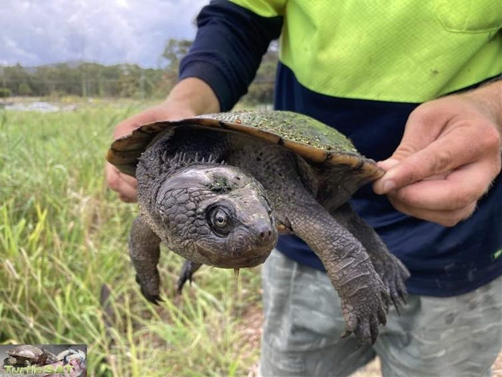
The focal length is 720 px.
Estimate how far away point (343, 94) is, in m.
0.696
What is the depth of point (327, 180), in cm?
61.9
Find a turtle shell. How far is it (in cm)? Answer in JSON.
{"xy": [262, 128], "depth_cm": 54.4}
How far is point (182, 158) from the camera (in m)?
0.559
